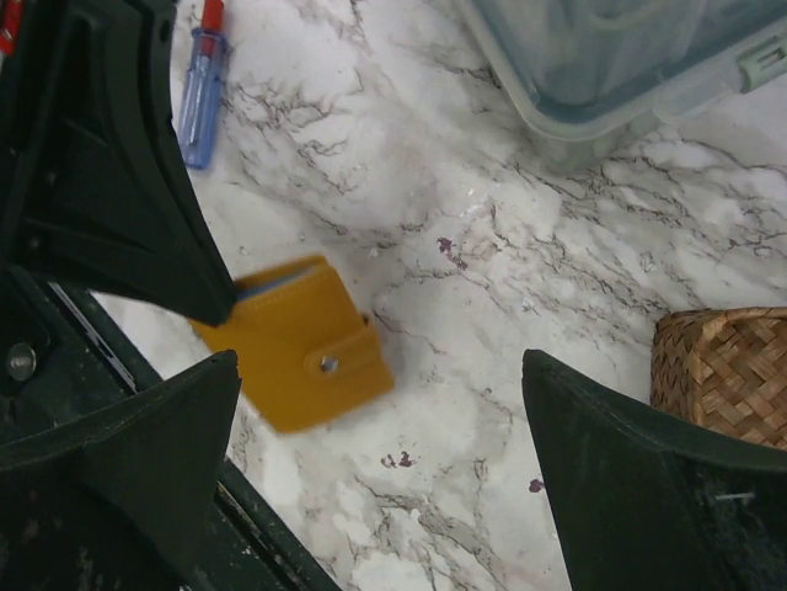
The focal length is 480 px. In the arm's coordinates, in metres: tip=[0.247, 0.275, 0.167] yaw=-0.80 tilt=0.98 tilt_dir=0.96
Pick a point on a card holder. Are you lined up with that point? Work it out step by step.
Card holder: at (310, 353)
Where the gripper would land if it went straight down: (456, 351)
Offset right in the image ≈ -0.059 m
Offset up in the image ≈ 0.001 m
Image right, in the arm's axes = (cos(yaw), sin(yaw)) = (cos(-0.80), sin(-0.80)) = (0.697, -0.717)
Image up, in the arm's axes = (-sin(yaw), cos(yaw)) = (0.717, 0.697)
Move = offset right · image right + offset up · image up = -0.059 · (0.697, -0.717) + 0.001 · (0.717, 0.697) = (-0.040, 0.043) m
Target = tip + move = (0.247, 0.275) + (-0.040, 0.043) = (0.207, 0.318) m
Length of the move = √((-0.040)² + 0.043²) = 0.059 m
Lined up (within 0.02 m)? 0.059 ≥ 0.02, so no
